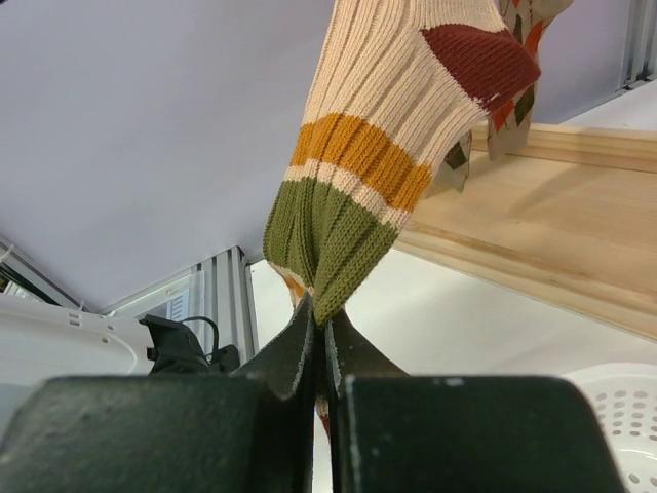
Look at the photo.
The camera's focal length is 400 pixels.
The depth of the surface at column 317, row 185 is 12.1 centimetres.
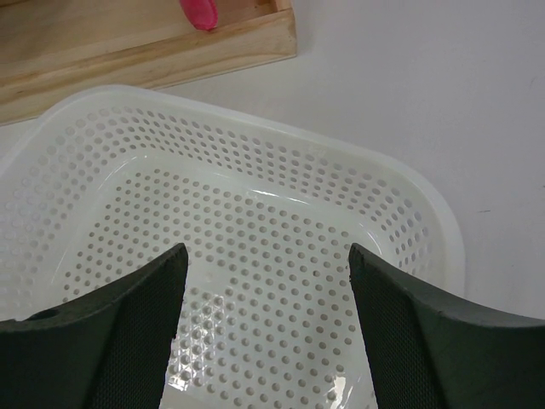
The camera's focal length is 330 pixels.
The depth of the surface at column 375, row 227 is 28.9 centimetres.
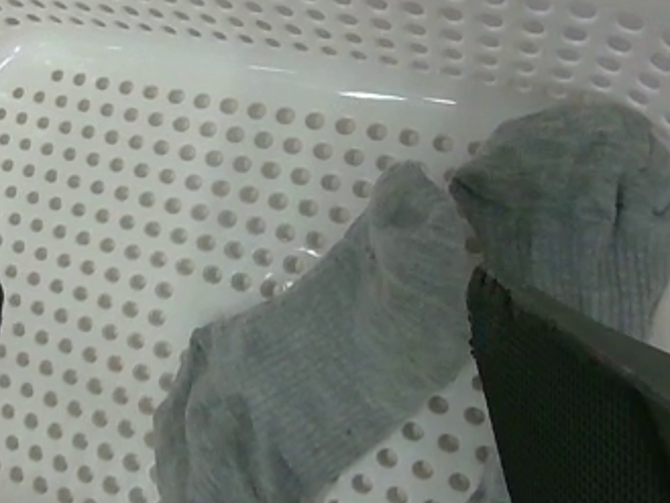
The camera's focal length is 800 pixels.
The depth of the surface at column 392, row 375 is 24.9 centimetres.
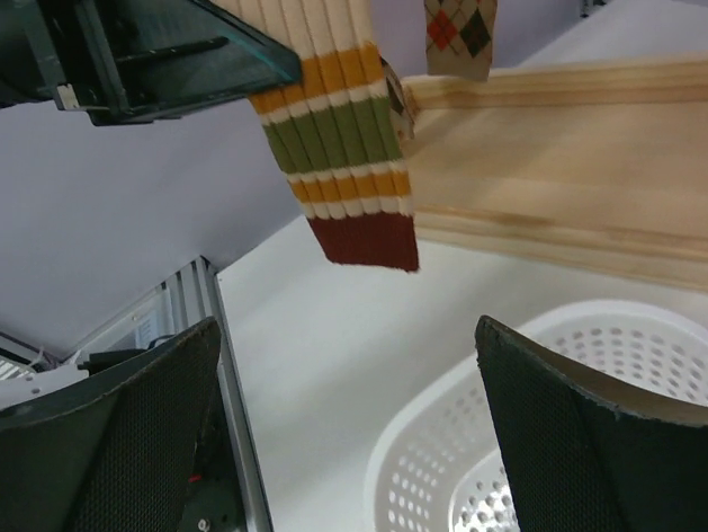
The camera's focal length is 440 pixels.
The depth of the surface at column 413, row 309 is 45.7 centimetres.
